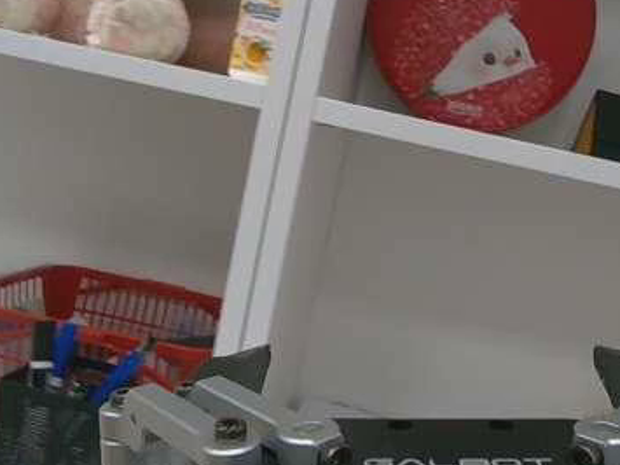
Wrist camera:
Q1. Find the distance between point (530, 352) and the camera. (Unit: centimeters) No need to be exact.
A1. ~73cm.

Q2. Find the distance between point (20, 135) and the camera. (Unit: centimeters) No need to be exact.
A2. ~80cm.

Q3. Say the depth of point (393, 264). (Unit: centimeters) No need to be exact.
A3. ~75cm.

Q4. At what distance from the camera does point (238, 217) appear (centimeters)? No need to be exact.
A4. ~77cm.

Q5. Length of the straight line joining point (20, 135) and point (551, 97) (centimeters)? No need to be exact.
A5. ~57cm.

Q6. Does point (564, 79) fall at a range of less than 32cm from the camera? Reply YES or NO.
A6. NO.

